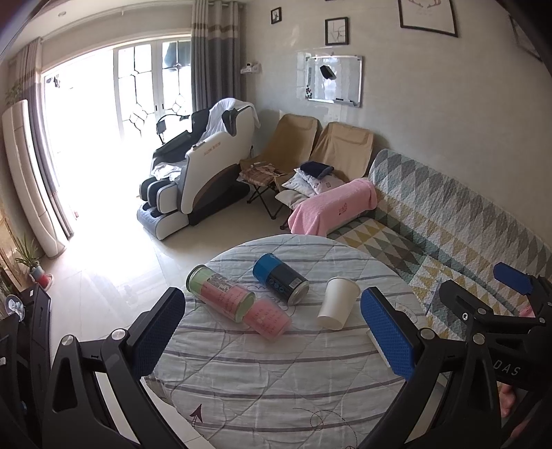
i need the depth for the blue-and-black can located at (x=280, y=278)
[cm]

41

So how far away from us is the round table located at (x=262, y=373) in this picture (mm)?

300

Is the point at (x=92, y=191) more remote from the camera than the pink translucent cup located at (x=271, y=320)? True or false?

true

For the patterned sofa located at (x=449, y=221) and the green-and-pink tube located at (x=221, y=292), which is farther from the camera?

patterned sofa

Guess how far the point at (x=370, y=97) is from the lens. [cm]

124

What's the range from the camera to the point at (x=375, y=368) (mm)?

288

